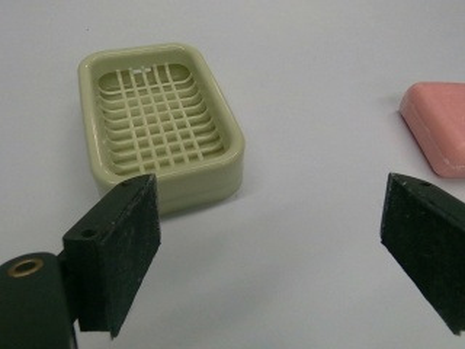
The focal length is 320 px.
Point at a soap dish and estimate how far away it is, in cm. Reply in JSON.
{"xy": [162, 128], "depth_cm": 20.4}
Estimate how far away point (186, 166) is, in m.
0.169
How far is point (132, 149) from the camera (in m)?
0.198
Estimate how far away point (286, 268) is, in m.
0.173
